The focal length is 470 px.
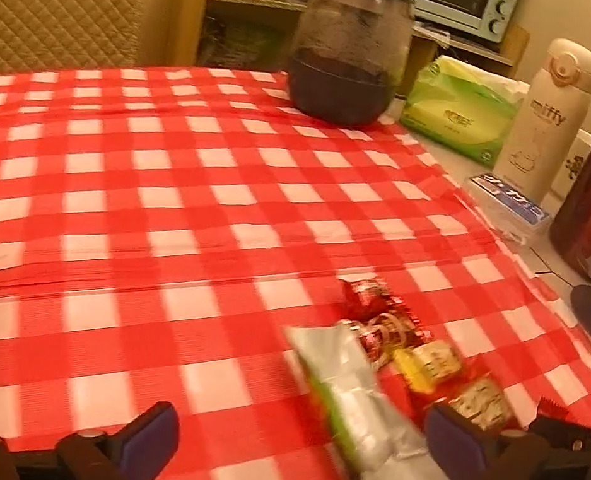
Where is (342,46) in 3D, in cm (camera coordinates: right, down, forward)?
(4.8, -20.4, 46.2)

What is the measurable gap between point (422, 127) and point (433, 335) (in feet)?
1.156

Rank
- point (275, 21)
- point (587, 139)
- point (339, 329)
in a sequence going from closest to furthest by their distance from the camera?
1. point (339, 329)
2. point (587, 139)
3. point (275, 21)

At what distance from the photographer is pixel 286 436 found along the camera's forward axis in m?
0.203

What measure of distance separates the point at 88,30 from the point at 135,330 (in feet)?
3.266

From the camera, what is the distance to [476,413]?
0.203 meters

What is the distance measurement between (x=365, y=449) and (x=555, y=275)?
0.976 feet

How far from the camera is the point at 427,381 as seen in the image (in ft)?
0.779

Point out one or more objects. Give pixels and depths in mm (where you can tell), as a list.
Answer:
- dark glass jar (349, 60)
- long silver-and-green packet (368, 420): 193 mm
- red-checked tablecloth (128, 211): 309 mm

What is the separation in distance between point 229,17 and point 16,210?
1.150 m

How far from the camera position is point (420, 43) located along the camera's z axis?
1.123 metres

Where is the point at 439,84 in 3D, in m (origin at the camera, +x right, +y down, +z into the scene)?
(0.177, -0.197, 0.546)

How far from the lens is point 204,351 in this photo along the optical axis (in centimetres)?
23.2

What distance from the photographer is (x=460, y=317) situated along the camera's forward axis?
0.979 ft

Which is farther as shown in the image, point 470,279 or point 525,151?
point 525,151

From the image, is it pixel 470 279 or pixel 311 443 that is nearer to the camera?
pixel 311 443

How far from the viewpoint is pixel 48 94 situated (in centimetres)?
44.3

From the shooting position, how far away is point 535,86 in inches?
16.67
